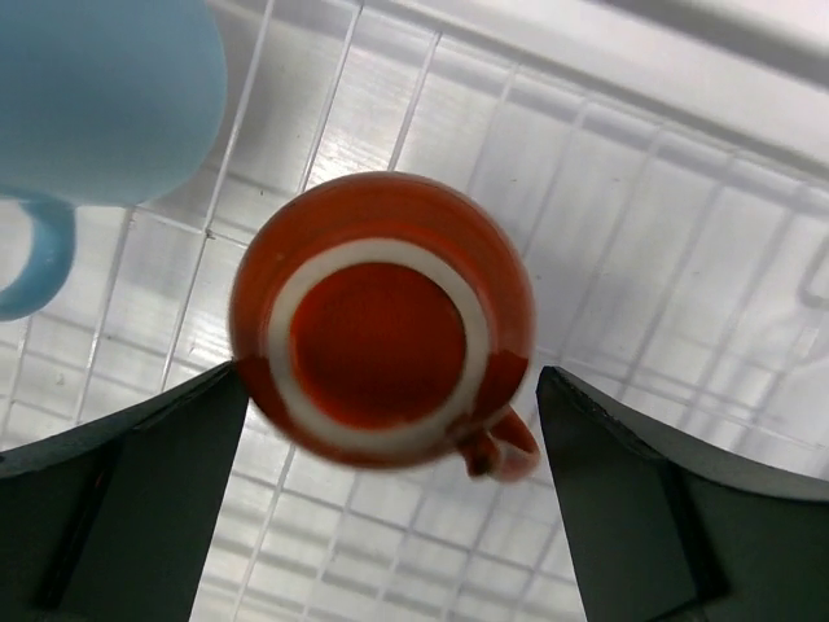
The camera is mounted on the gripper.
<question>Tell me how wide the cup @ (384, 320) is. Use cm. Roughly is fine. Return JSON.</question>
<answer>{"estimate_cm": 8}</answer>
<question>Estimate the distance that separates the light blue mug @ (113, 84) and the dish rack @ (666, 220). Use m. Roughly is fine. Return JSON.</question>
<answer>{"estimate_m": 0.20}</answer>
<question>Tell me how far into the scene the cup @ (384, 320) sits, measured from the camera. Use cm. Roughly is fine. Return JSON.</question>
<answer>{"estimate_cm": 12}</answer>
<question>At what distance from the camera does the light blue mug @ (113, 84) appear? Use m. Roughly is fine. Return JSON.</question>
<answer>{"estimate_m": 0.12}</answer>
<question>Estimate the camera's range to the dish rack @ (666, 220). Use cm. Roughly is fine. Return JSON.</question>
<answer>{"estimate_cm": 21}</answer>
